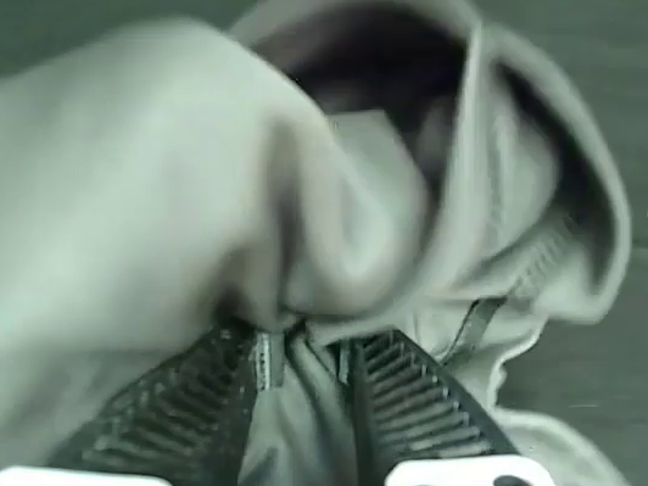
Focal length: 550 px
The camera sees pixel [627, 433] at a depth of 16.1 centimetres.
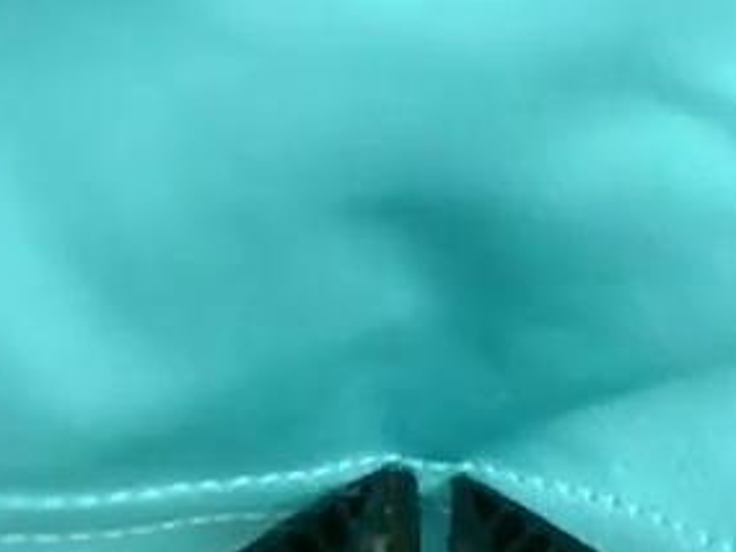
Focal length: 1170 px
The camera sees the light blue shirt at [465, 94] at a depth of 11.2 centimetres.
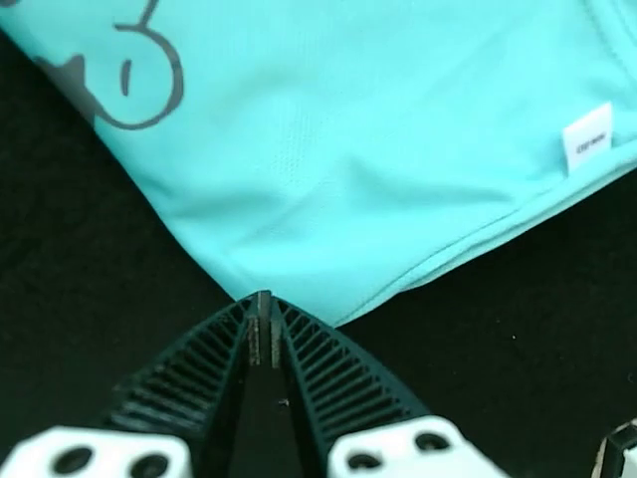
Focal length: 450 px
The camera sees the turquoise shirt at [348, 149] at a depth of 15.2 centimetres.
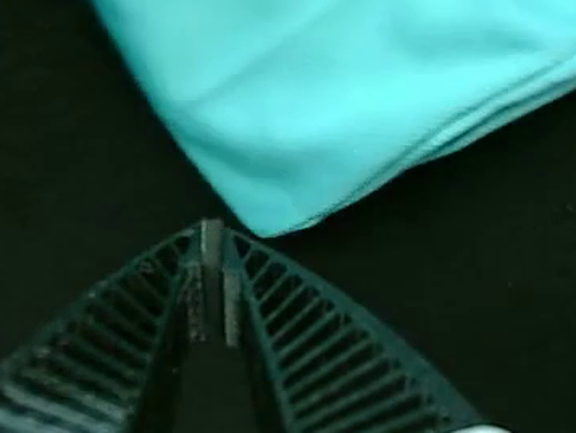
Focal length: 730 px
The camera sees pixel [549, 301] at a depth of 22.7 centimetres.
